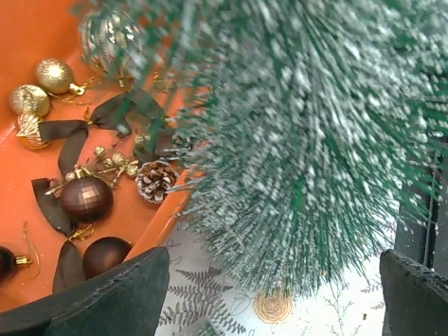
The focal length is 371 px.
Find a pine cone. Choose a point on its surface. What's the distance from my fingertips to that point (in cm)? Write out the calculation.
Where the fingertips would meet: pixel (272, 258), depth ≈ 14.9 cm
Pine cone: pixel (155, 181), depth ≈ 36.5 cm
Ahead = object depth - fingertip depth = 36.5 - 14.9 = 21.6 cm
Right of the fingertips ≈ -11.8 cm
Down from the fingertips ≈ -4.9 cm
Distance = sqrt(ahead^2 + right^2 + down^2) = sqrt(21.6^2 + (-11.8)^2 + (-4.9)^2) = 25.1 cm
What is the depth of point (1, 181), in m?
0.390
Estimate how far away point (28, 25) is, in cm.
38.4
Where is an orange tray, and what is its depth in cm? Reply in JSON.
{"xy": [0, 37], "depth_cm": 36.7}
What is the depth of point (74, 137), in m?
0.398
